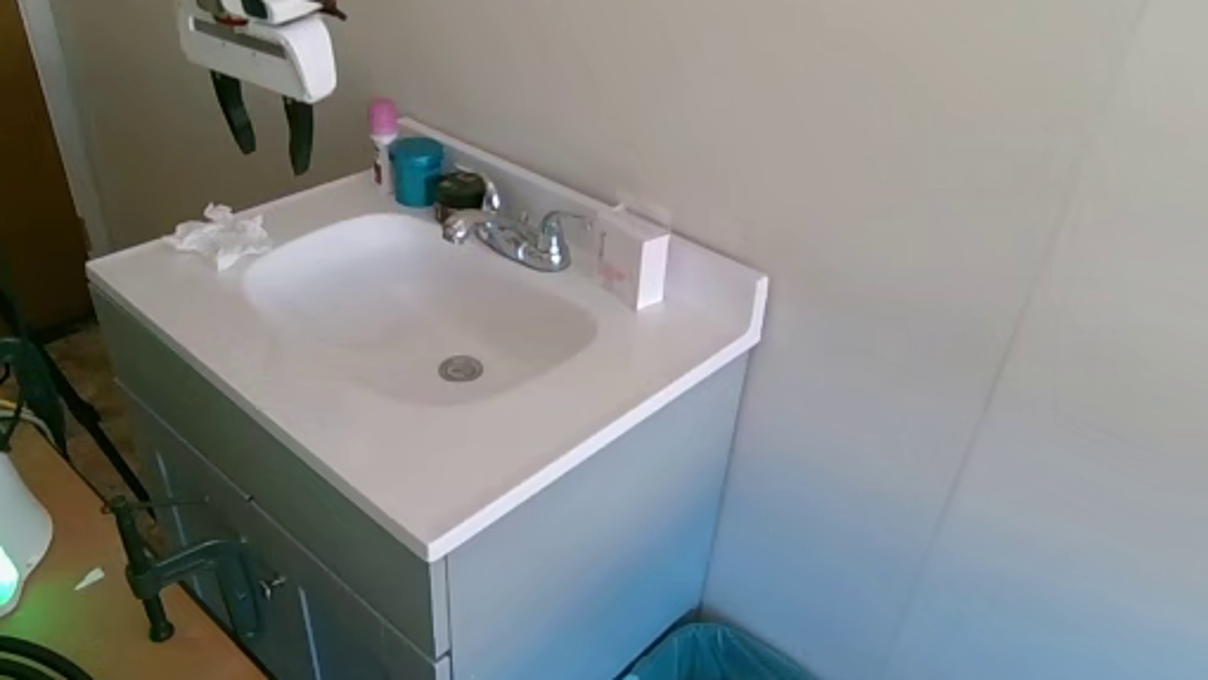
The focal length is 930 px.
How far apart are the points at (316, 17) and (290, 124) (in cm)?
11.7
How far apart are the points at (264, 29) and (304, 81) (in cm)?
5.8
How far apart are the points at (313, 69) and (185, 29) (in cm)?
18.1
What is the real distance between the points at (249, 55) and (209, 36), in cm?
6.0
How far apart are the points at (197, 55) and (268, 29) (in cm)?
14.8
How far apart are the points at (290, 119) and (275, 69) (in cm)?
5.5
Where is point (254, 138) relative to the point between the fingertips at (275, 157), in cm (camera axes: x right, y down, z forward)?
-2.9, -2.5, 1.6
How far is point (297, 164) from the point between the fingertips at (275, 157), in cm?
5.2
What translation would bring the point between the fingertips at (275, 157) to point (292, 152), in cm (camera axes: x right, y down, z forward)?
3.0, 0.5, -4.2
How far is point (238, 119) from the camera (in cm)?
101.2
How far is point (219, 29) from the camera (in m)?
0.939
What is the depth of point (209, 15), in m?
0.932
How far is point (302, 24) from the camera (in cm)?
87.8
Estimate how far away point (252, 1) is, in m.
0.859
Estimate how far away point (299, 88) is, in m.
0.908
